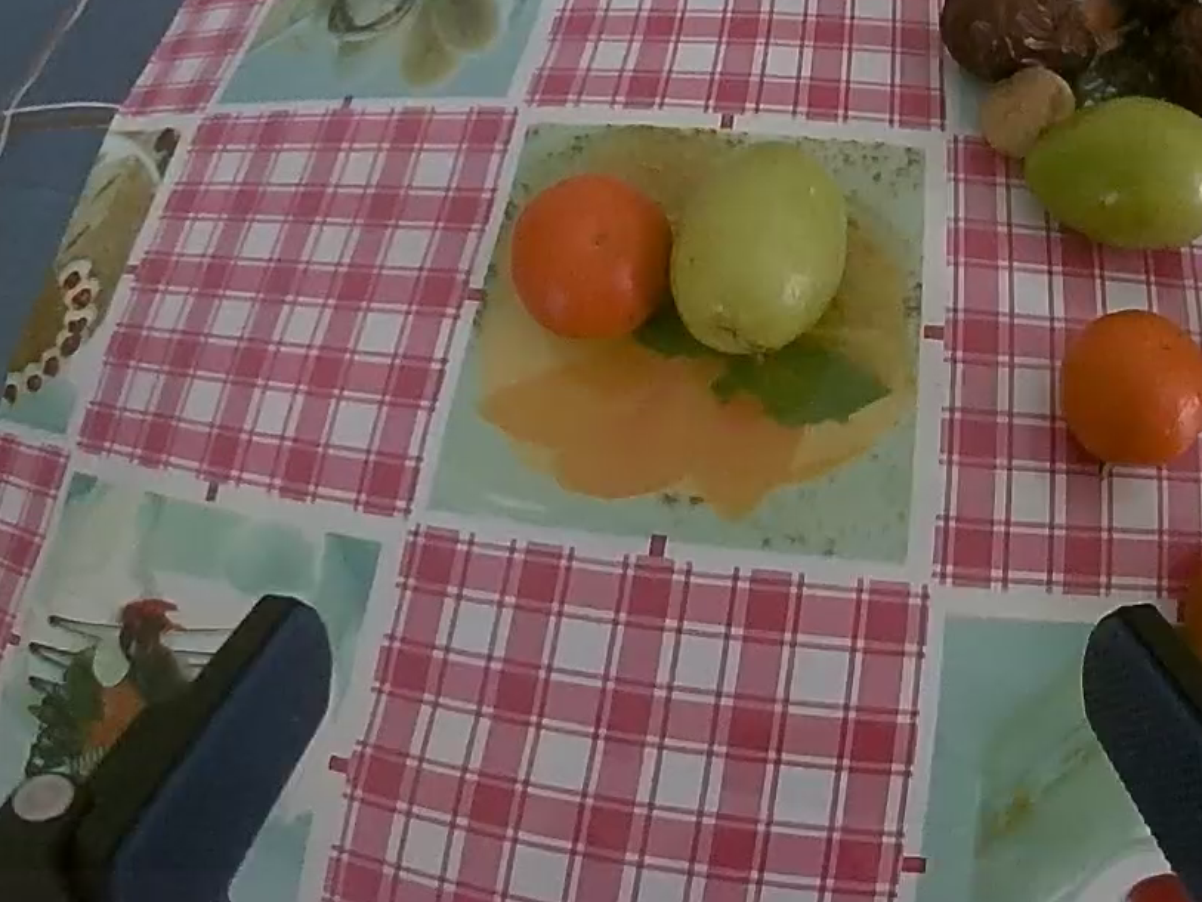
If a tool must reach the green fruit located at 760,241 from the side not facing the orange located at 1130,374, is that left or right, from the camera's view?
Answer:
Left.
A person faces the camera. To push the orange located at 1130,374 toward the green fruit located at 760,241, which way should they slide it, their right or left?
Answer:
Right.
